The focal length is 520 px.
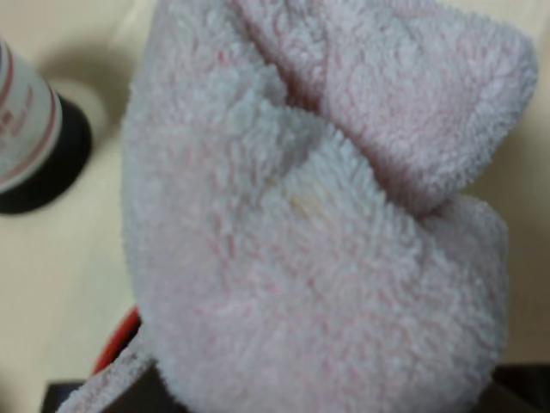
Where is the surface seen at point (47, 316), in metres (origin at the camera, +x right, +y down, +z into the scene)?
(-0.128, 0.063, 0.298)

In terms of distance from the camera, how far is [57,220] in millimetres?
322

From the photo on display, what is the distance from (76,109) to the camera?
0.341m

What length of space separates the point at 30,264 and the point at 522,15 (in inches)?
12.93

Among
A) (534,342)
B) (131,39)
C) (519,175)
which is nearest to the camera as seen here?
(534,342)

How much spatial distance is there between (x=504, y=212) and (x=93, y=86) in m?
0.269

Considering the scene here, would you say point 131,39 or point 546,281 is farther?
point 131,39

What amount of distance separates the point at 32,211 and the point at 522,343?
0.282m

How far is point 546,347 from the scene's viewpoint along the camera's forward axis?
245mm

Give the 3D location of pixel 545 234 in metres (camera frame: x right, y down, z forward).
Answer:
(0.136, 0.015, 0.264)

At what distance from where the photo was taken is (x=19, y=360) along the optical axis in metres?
0.291

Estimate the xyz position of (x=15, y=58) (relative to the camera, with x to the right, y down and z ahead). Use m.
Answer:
(-0.134, -0.075, 0.274)

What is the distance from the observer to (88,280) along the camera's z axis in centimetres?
30.2

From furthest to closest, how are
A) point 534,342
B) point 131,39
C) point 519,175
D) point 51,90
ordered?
point 131,39, point 51,90, point 519,175, point 534,342

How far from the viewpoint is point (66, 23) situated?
38.3 cm

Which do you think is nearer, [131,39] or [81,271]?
[81,271]

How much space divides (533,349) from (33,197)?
0.921 feet

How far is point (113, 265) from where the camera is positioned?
0.996 ft

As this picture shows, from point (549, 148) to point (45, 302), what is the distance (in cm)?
29.1

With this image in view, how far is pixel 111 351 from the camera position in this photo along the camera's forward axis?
20.7cm

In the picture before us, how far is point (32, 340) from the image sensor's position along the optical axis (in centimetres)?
29.4

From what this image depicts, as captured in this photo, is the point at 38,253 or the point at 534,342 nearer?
the point at 534,342

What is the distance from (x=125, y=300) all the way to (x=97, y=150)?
0.102 metres
